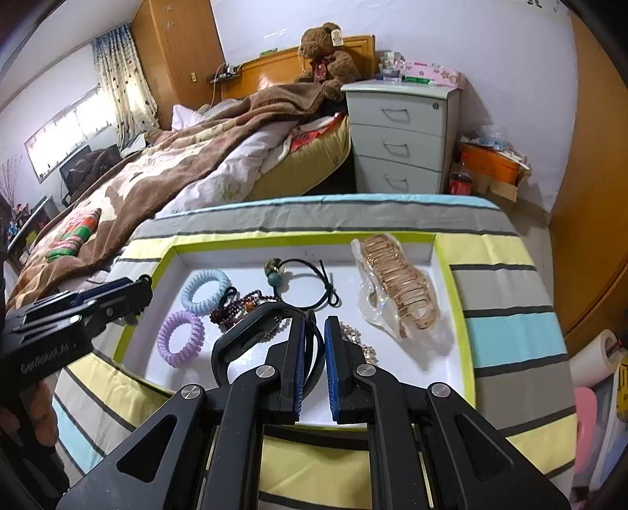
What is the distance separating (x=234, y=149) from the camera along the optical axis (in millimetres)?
664

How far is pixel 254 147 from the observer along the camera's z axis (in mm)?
661

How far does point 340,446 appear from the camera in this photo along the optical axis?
4.77 inches

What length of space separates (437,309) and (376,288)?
4.1 centimetres

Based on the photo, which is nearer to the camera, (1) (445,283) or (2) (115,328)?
(1) (445,283)

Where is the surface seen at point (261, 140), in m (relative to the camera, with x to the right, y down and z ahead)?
(-0.161, -0.394, 0.692)

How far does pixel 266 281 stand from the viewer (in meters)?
0.224

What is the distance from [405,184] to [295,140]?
0.461 metres

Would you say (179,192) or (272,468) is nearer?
(272,468)

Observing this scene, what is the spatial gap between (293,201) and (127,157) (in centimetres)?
182.8

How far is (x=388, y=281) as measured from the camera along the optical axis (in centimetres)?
14.5

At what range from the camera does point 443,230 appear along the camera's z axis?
234mm

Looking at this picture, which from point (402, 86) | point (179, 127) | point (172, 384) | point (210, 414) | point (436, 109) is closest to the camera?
point (210, 414)

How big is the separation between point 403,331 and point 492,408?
0.098 metres

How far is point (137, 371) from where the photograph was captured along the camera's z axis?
16.7 centimetres

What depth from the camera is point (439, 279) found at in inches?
7.14

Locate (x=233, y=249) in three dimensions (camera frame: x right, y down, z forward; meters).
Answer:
(-0.079, -0.014, 0.234)

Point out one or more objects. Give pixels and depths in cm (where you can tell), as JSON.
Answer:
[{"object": "blue spiral hair tie", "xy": [206, 290]}, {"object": "striped cloth", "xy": [506, 334], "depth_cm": 14.4}, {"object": "teal bead", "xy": [274, 279], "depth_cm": 21.0}, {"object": "green-rimmed tray", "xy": [455, 283]}, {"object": "purple spiral hair tie", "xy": [181, 337]}, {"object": "dark beaded bracelet", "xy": [236, 308]}]
